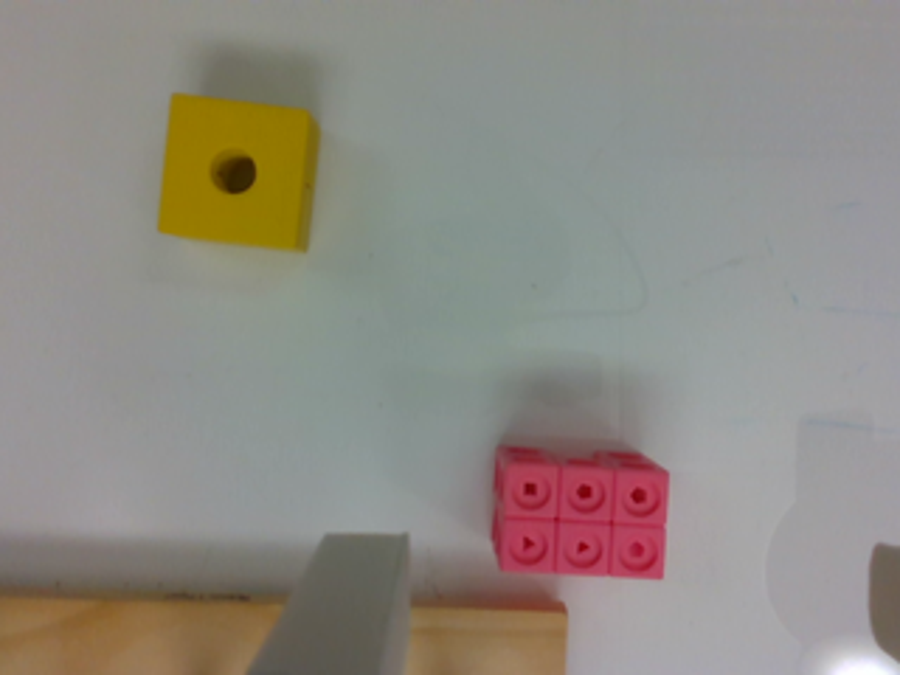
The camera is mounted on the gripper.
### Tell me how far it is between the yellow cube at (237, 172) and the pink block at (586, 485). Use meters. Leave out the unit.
0.176

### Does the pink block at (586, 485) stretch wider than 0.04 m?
no

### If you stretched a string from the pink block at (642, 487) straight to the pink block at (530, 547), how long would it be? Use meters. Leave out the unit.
0.046

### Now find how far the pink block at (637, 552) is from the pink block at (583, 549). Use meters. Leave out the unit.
0.020

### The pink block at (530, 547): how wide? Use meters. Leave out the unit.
0.021

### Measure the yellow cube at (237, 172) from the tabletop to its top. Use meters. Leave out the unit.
0.029

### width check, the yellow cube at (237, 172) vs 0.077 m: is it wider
no

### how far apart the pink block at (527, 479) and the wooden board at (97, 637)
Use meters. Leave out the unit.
0.173

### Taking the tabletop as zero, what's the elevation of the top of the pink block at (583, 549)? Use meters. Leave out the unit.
0.040

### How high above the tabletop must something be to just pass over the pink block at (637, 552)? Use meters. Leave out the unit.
0.040

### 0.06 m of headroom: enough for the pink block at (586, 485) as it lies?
yes

